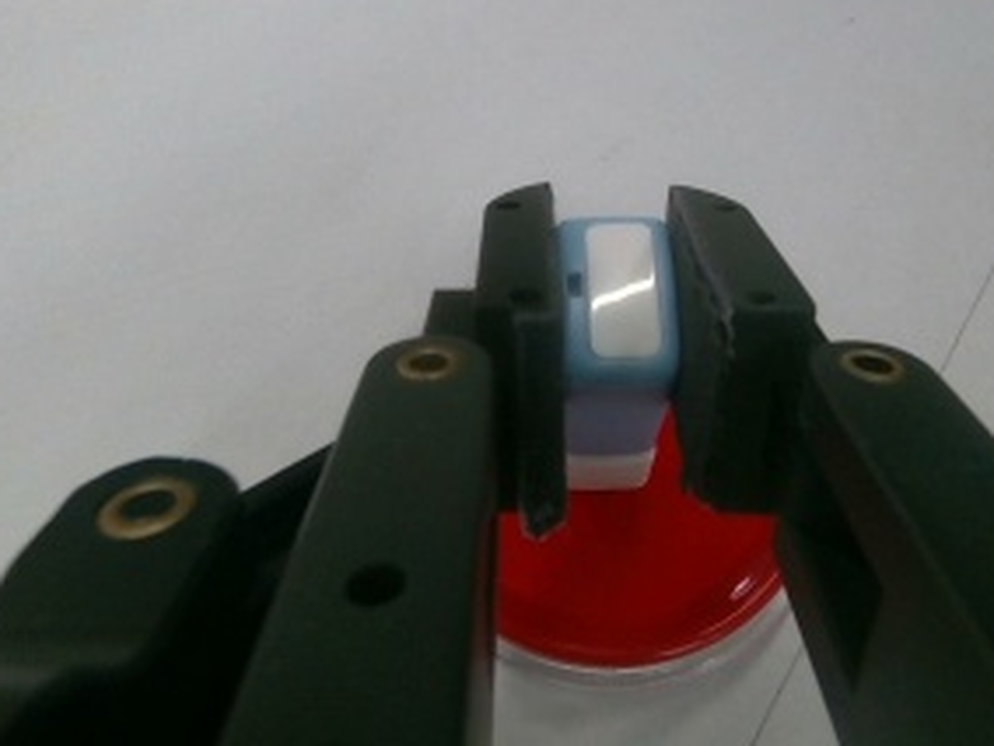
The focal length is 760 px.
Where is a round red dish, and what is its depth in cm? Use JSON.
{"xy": [645, 579], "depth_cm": 12.4}
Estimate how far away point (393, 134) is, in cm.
17.7
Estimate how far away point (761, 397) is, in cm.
8.7
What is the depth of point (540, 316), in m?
0.09
